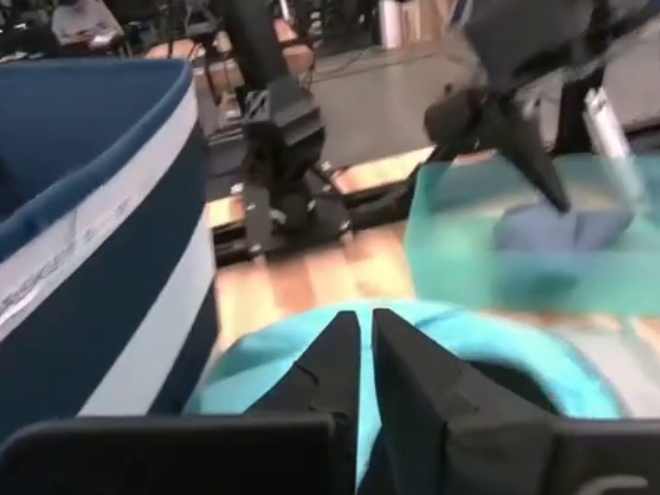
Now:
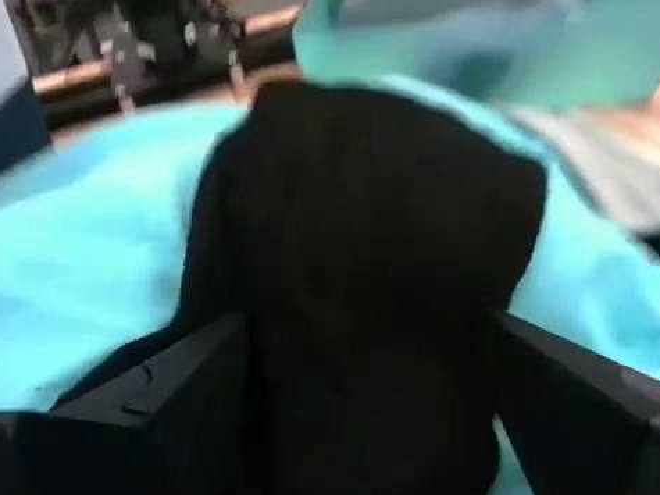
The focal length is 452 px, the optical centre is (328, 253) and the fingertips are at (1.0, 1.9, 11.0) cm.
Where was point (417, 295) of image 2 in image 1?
out of view
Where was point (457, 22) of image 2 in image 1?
[533, 255]
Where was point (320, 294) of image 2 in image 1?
out of view
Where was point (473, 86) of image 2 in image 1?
[544, 293]
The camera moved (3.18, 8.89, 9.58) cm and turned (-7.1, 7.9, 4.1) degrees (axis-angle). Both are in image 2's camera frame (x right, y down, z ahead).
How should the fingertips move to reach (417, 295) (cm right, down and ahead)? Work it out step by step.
In image 1: out of view, so can't triangulate
Depth by eye ≈ 11.0 cm
Right of the camera = (x - centre x) · depth / focal length = (417 - 328) · 11.0 / 452 = 2.2 cm
Down from the camera = (y - centre y) · depth / focal length = (295 - 253) · 11.0 / 452 = 1.0 cm
From the fingertips = (right, down, depth) - fingertips = (2.2, 1.0, 11.0) - (1.0, 1.9, 11.0) = (1.2, -0.9, 0.0) cm
Between the fingers? yes
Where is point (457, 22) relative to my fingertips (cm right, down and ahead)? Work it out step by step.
In image 1: (533, 255)
Lens distortion: small
With the camera's turn undone = (533, 255) rotated by (7.1, -7.9, -4.1) degrees = (461, 188)
Disparity in y = 188 - 22 = 166 px
Pixels from centre = 188 - 253 = -65 px
Depth = (focal length · move down - pixels from centre · move ahead) / disparity = (452 · 8.89 - (-65) · 9.58) / 166 = (4018.28 - (-622.7)) / 166 = 4640.98 / 166 = 28.0 cm
Right of the camera = (x - centre x) · depth / focal length = (457 - 328) · 28.0 / 452 = 8.0 cm
Down from the camera = (y - centre y) · depth / focal length = (22 - 253) · 28.0 / 452 = -14.3 cm
From the fingertips = (right, down, depth) - fingertips = (8.0, -14.3, 28.0) - (1.0, 1.9, 11.0) = (7.0, -16.2, 17.0) cm
Between the fingers? no
